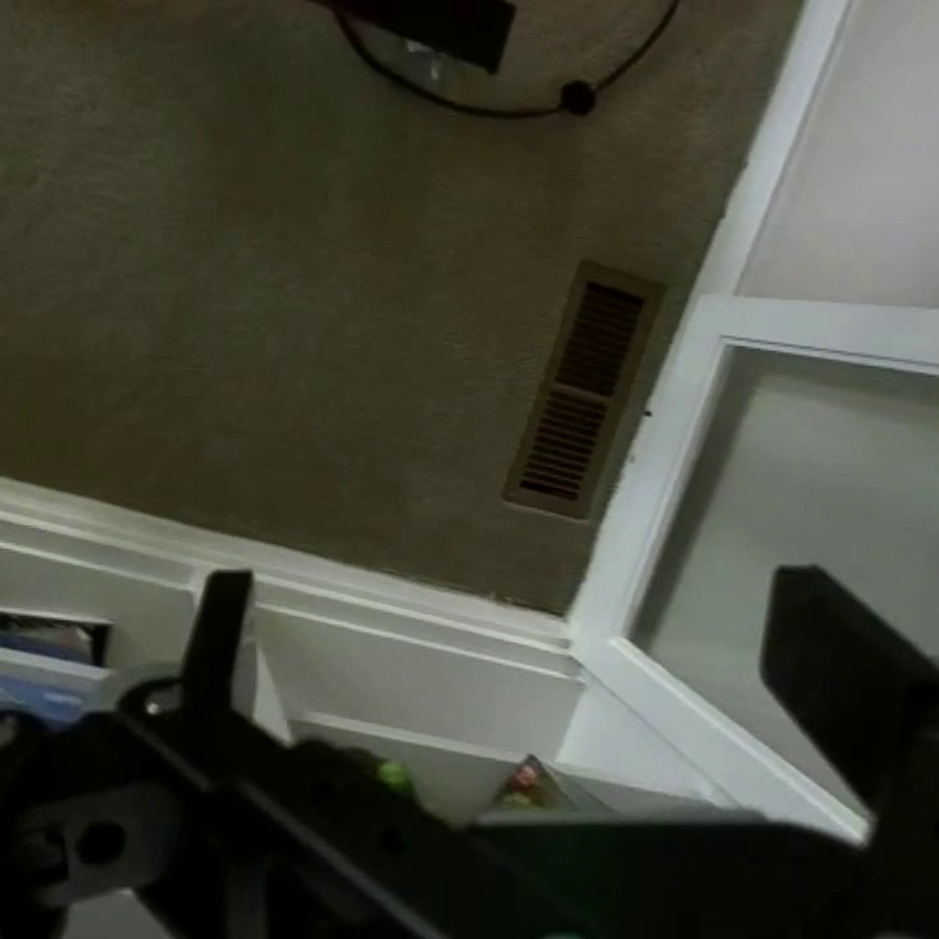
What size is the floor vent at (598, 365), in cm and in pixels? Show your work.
True size ~ 32.7 cm
Opposite edges: (550, 512), (629, 276)
Size in the image = sqrt((629 - 550)**2 + (512 - 276)**2) = 249 px
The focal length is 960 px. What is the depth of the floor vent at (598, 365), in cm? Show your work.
Distance = focal length * true size / size in the image = 960 * 32.7 / 249 = 126.1 cm
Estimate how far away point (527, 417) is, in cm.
126.3
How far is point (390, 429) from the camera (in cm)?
122.6
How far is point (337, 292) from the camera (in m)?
1.169
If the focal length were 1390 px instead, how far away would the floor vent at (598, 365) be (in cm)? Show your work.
Distance = focal length * true size / size in the image = 1390 * 32.7 / 249 = 182.5 cm
